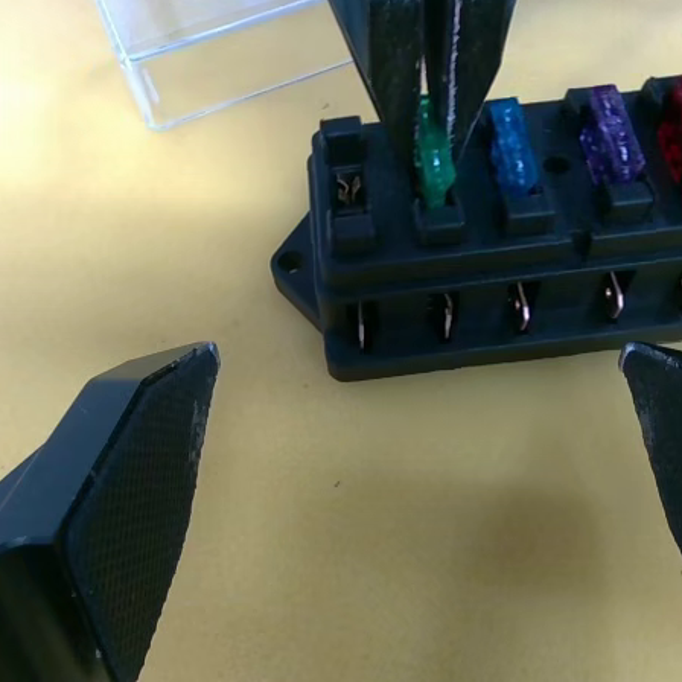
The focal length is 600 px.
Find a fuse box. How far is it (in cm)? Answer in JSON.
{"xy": [602, 218], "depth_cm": 11.2}
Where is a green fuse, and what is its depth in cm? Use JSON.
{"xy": [433, 149], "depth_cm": 9.7}
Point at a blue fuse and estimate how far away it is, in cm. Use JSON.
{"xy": [510, 152], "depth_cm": 11.2}
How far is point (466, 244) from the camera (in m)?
0.110
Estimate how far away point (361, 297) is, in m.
0.111
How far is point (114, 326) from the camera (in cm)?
14.2
